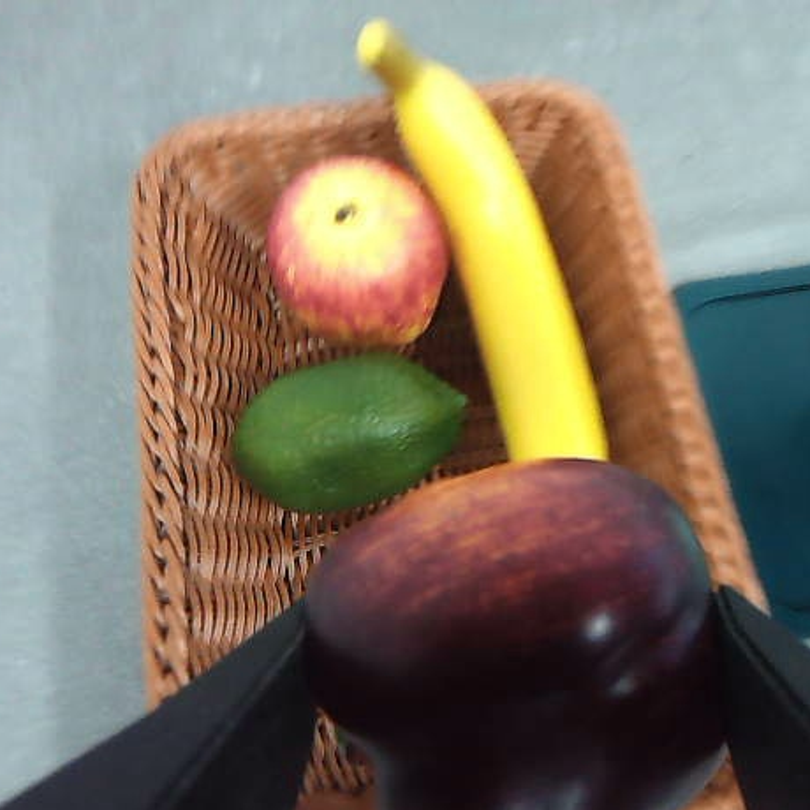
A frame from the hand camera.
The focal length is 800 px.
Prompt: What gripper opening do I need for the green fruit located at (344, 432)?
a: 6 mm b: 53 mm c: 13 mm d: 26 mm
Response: b: 53 mm

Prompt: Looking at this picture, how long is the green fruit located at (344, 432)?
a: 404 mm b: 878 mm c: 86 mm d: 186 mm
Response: c: 86 mm

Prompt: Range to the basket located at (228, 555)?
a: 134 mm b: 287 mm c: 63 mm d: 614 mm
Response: b: 287 mm

